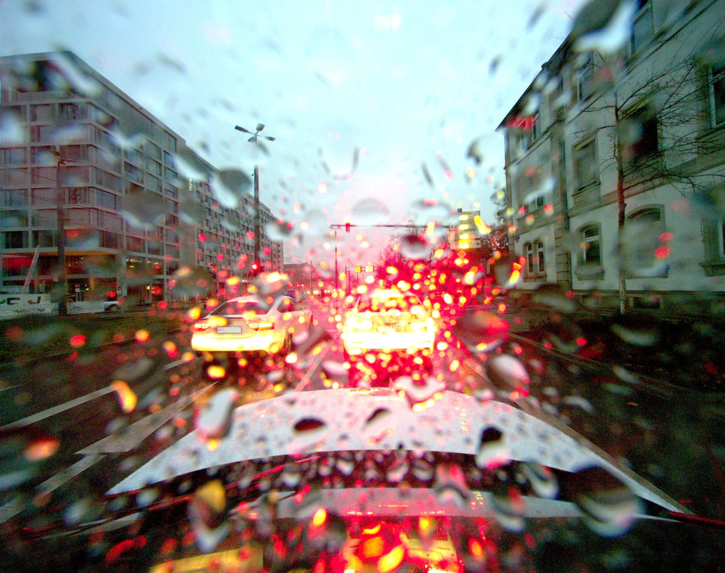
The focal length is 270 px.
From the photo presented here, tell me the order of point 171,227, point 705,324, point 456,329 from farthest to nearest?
1. point 171,227
2. point 705,324
3. point 456,329

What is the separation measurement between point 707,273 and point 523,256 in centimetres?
927

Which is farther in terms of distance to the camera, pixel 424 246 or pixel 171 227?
pixel 171 227

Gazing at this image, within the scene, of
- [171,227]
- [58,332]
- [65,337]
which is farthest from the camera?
[171,227]

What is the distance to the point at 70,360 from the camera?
20.3 feet

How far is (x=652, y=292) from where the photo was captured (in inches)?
366

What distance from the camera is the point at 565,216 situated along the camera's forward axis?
13.1 meters

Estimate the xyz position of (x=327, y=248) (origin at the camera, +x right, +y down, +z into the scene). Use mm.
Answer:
(-6508, -5943, 44560)

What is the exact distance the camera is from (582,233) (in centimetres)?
1247

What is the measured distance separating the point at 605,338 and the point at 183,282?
68.9 meters

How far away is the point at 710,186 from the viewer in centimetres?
765

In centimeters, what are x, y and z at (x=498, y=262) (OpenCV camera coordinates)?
(762, -127, 1576)

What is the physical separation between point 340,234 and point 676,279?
6301 centimetres

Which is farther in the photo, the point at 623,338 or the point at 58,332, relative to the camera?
the point at 58,332

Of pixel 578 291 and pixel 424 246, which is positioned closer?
pixel 578 291

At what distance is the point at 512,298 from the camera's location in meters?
18.2

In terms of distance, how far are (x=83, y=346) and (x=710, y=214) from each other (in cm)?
1742

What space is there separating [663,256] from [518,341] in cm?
634

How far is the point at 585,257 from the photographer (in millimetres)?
12472

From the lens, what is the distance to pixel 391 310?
16.4 ft

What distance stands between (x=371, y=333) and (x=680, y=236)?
10505 mm

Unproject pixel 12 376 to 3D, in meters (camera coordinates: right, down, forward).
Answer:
(-6.93, 1.76, 5.29)

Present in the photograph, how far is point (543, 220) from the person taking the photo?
14.7 metres
